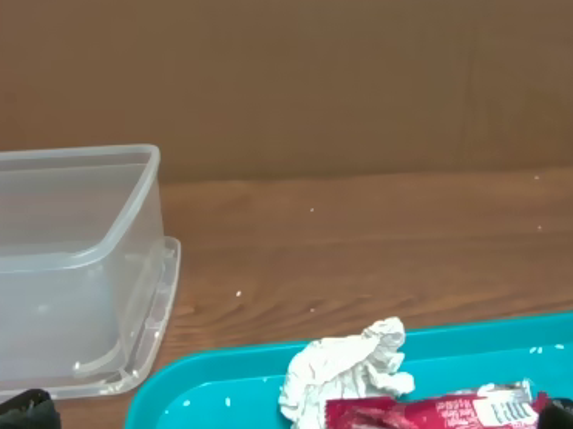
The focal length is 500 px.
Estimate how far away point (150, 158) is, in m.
0.408
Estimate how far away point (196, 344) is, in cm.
36.3
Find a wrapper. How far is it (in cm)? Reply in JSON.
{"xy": [437, 422], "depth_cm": 27.6}
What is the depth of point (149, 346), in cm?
35.5
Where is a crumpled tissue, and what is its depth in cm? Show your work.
Position in the image: (343, 371)
Edge pixels: (279, 402), (400, 365)
Span in the image = √((400 − 279)² + (402 − 365)²) = 127 px
Physical span ≈ 7.7 cm
Depth = focal length × physical span ÷ span in the image = 500 × 7.7 ÷ 127 = 30.3 cm
